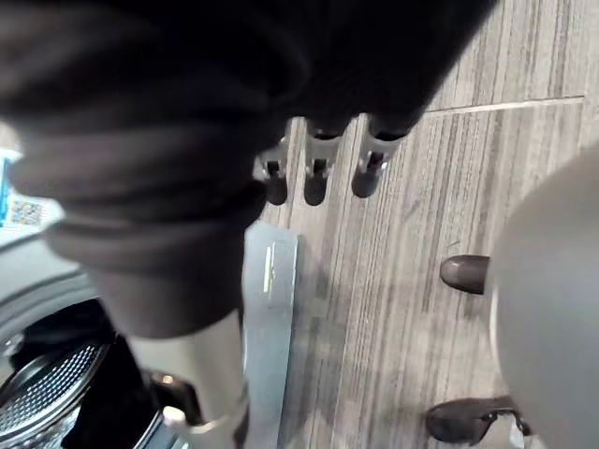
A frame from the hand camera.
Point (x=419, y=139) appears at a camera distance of 58.5 cm.
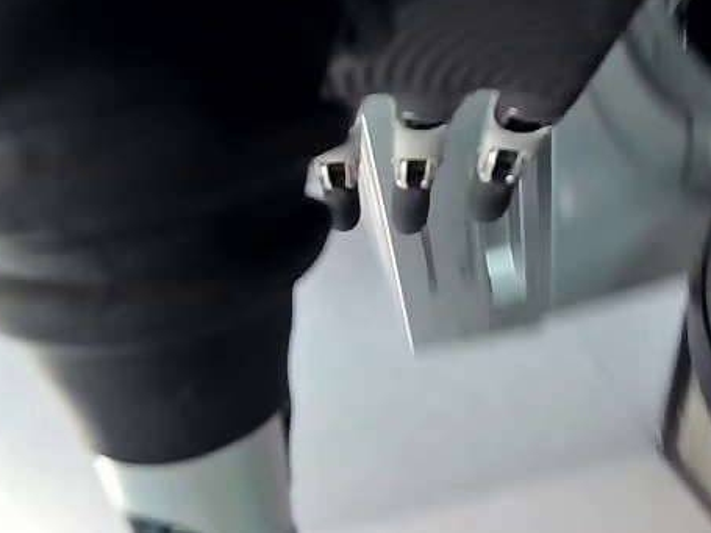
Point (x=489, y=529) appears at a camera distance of 120.9 cm.
